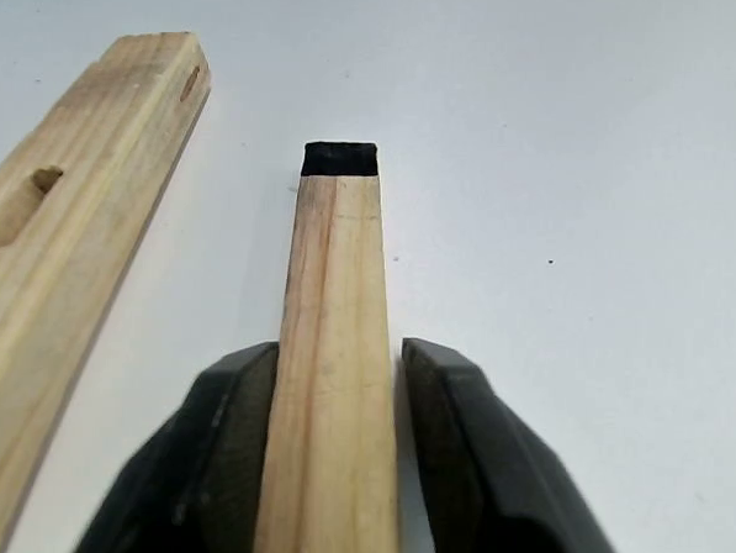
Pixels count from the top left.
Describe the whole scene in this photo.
A light wooden bar with a black end sits between two dark gripper fingers, pointing away from the camera. Another piece of wood with holes or recesses cut into it lies to the left. Both are seen against a plain, pale surface with a few small specks.
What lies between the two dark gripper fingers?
A wooden bar with a black end
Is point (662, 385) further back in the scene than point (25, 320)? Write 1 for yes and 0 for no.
1
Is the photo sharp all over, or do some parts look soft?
Some parts look soft, especially the dark shapes near the bottom edge.
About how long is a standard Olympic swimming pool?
A standard Olympic swimming pool is 50 metres long.
